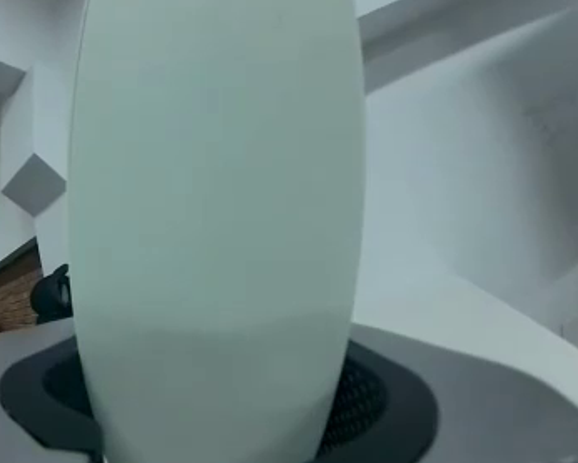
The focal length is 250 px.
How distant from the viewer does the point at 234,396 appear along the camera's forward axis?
2.86 inches

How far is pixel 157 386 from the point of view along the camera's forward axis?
0.065m

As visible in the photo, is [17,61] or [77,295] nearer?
[77,295]

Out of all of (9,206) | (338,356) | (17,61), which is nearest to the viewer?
(338,356)

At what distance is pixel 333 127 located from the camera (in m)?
0.061

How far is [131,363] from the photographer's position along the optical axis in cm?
6.2

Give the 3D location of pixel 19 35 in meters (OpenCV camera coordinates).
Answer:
(-1.349, -0.995, 0.563)

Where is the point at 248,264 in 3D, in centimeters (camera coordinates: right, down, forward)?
(-1.0, 0.8, 6.2)

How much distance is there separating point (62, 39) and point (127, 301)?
5.787 ft

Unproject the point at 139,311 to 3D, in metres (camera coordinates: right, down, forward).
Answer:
(-0.038, 0.023, 0.058)

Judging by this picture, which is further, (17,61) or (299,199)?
(17,61)

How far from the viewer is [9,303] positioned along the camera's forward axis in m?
1.308

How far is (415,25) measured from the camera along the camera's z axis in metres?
0.679

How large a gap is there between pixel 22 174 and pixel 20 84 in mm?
525

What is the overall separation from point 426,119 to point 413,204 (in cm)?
26.1

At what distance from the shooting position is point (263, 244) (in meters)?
0.062

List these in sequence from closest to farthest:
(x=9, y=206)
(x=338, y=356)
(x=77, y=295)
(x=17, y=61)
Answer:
(x=77, y=295) < (x=338, y=356) < (x=17, y=61) < (x=9, y=206)

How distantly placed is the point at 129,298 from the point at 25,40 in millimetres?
1728

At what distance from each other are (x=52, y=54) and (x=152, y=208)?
1.761 metres

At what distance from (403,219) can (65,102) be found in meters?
1.501

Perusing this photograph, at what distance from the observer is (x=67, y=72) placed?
77.9cm

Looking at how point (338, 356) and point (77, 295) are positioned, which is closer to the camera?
point (77, 295)

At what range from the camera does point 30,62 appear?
0.652 m
